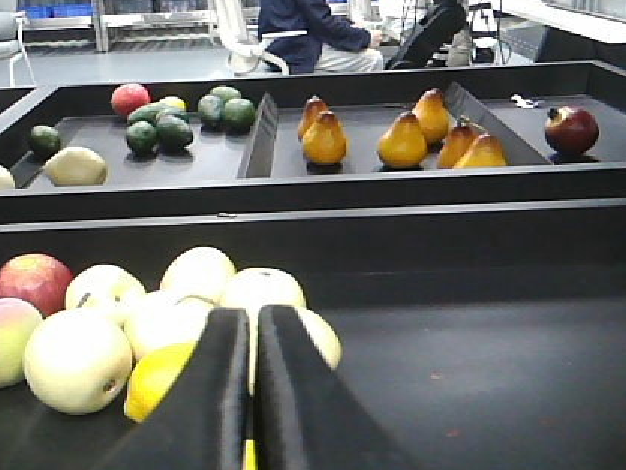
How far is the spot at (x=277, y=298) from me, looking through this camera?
664 millimetres
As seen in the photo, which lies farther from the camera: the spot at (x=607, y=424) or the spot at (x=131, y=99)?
the spot at (x=131, y=99)
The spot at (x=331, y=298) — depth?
796 millimetres
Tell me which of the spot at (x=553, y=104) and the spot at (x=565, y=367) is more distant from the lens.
the spot at (x=553, y=104)
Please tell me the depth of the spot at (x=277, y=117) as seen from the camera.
1524 millimetres
